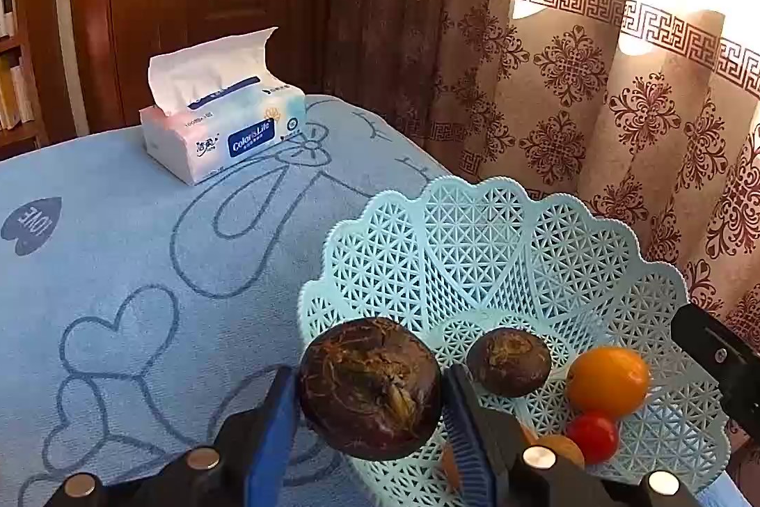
the tissue pack @ (218, 110) / the dark brown round fruit @ (369, 380) distance:
283 millimeters.
width across the dark brown round fruit @ (369, 380):
39 millimeters.
less depth (the dark brown round fruit @ (369, 380) vs the basket @ (462, 261)):
The dark brown round fruit.
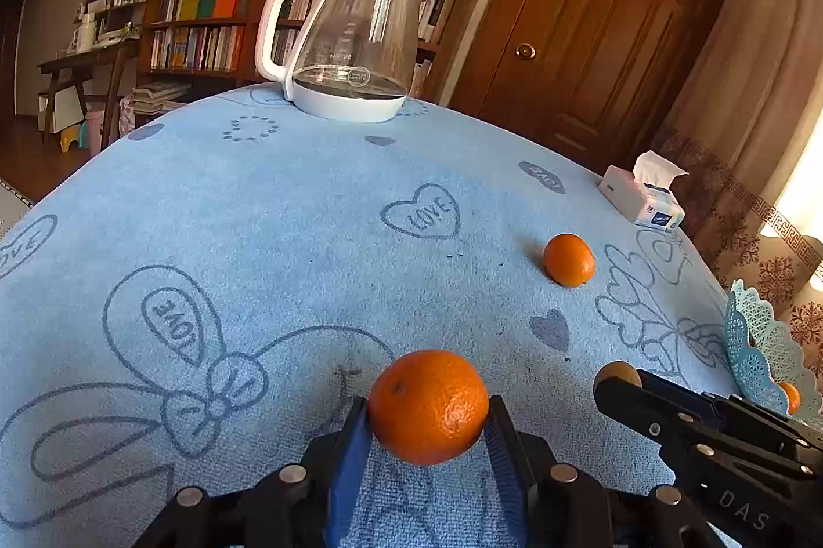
the blue cloth @ (194, 309) / the orange @ (426, 403) distance:
120 millimeters.
width across the orange @ (426, 403):
37 millimeters.
less depth (the tissue pack @ (639, 194) vs the blue cloth @ (194, 309)):
The blue cloth.
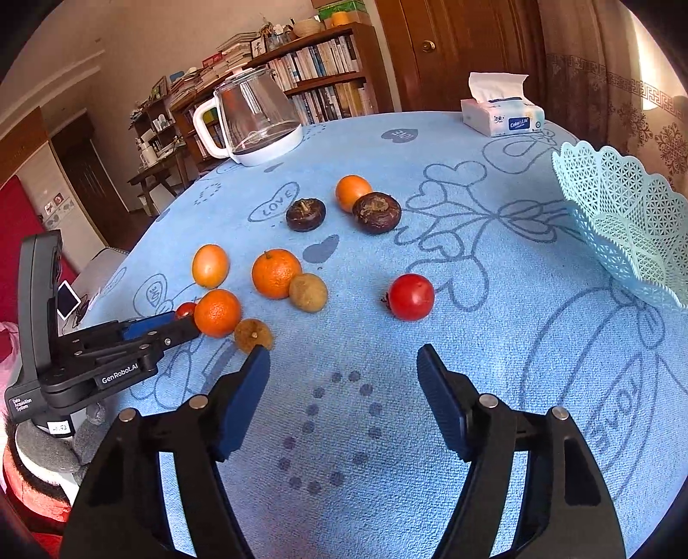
the tissue box @ (510, 117) / the small brownish fruit @ (306, 288) distance:
399 millimeters.
width across the small brownish fruit @ (306, 288):
27 millimeters.
less depth (the tissue box @ (510, 117) vs the small brownish fruit @ (306, 288)):
The small brownish fruit.
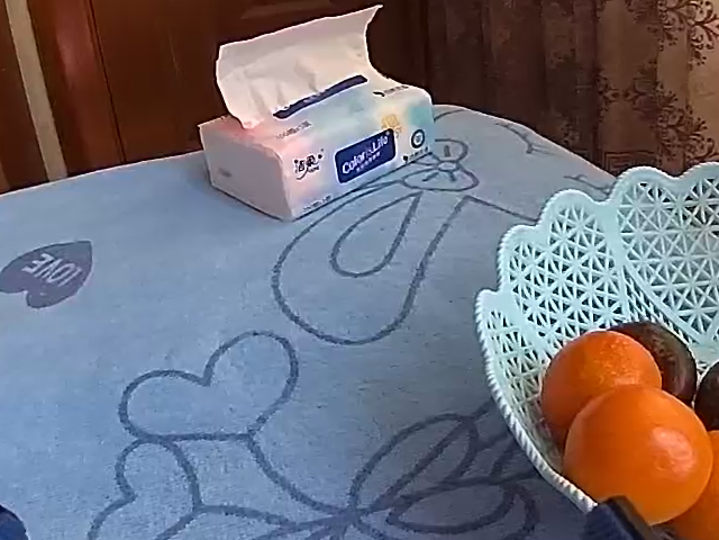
width across the tissue box @ (352, 133):
64 millimeters.
